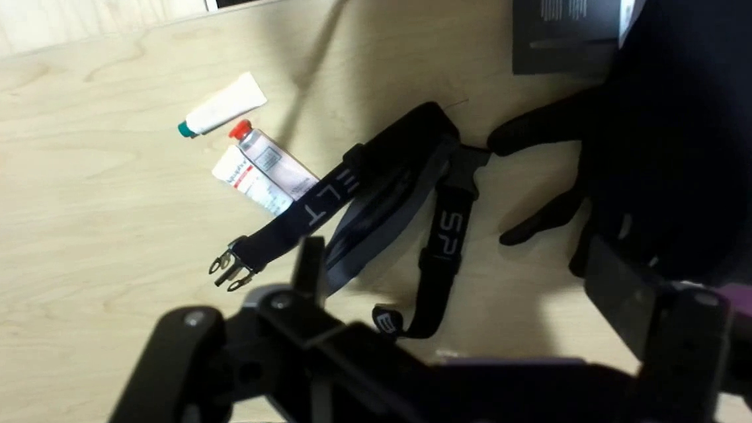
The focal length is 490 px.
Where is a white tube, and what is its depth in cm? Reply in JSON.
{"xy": [227, 105], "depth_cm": 35.3}
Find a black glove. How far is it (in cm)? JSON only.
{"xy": [656, 126], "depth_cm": 28.6}
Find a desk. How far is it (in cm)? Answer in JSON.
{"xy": [75, 253], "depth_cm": 43.5}
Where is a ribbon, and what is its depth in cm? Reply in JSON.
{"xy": [385, 209], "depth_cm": 36.1}
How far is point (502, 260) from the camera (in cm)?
38.6
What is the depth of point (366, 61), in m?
0.335
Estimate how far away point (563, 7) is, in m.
0.295
